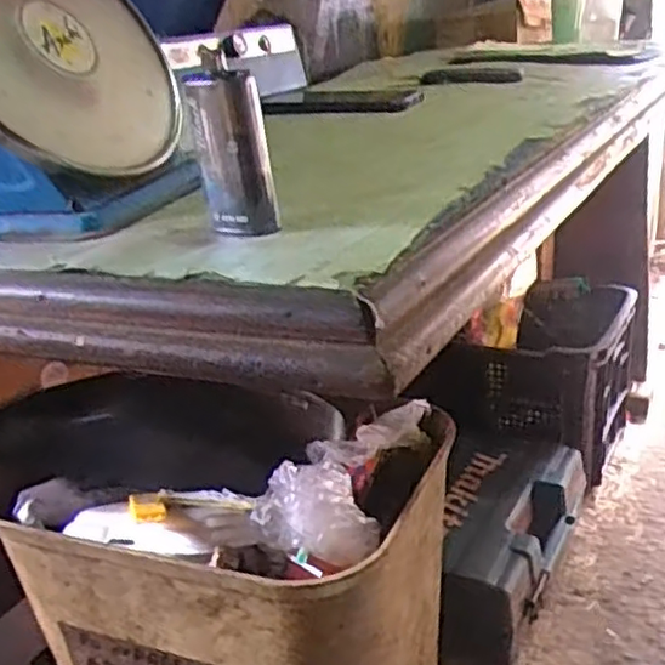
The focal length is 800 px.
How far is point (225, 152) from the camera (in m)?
0.43
